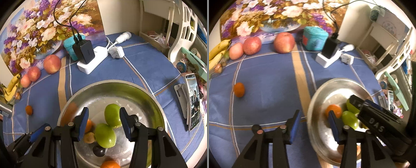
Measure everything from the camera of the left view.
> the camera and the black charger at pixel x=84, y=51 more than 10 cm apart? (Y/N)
Y.
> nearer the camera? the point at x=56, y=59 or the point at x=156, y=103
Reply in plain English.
The point at x=156, y=103 is the nearer one.
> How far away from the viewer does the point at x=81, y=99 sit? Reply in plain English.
18.0 cm or so.
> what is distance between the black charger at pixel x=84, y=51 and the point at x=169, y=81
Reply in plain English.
About 27.3 cm, straight-line.
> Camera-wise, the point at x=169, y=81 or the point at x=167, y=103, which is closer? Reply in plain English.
The point at x=167, y=103 is closer.
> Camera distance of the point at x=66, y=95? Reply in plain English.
About 20.7 cm.
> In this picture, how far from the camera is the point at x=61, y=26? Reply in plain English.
The point at x=61, y=26 sits about 21.9 cm away.
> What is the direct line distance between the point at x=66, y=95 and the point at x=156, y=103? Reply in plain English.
My estimate is 22.6 cm.
